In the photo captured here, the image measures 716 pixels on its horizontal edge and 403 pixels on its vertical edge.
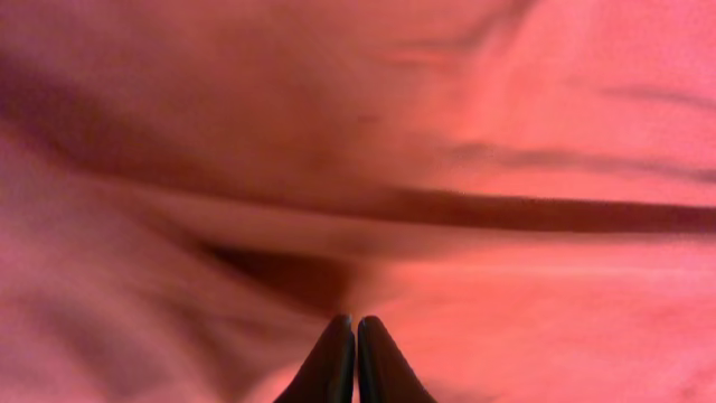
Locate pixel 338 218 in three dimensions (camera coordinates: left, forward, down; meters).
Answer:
(0.005, 0.116, 0.006)

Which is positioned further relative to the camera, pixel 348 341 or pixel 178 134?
pixel 178 134

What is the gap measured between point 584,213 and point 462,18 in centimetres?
8.1

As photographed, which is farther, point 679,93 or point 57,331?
point 679,93

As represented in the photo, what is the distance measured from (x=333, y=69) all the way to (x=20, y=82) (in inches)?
3.59

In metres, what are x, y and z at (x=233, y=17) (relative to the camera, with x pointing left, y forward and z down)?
(0.038, 0.113, -0.058)

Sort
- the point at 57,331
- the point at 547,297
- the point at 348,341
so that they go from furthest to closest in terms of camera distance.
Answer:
the point at 547,297 → the point at 57,331 → the point at 348,341

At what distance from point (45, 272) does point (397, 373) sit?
105mm

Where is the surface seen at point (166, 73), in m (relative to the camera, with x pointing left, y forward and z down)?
(0.057, 0.110, -0.039)

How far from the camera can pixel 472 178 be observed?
0.123m

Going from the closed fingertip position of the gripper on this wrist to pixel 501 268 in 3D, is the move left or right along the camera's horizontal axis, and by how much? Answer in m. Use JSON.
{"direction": "right", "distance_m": 0.050}

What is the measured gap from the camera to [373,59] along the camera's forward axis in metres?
0.119

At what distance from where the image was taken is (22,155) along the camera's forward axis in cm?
10.3

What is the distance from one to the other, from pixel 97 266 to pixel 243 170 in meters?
0.051

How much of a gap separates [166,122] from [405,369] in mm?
96

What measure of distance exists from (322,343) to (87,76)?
0.103 meters

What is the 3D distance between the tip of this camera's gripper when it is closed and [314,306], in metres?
0.022

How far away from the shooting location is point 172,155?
4.30 inches

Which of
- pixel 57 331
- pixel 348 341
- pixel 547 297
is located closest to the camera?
pixel 348 341

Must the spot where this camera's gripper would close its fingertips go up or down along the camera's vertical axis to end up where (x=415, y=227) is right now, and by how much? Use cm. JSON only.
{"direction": "up", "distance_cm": 2.6}

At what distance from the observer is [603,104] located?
131mm

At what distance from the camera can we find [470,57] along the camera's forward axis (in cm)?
12.4

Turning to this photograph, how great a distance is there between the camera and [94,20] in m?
0.107

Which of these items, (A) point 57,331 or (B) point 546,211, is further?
(B) point 546,211

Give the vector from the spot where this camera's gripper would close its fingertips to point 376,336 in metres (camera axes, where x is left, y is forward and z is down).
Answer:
(-0.005, -0.017, -0.006)

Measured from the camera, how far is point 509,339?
0.401 feet

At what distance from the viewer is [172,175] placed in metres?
0.109
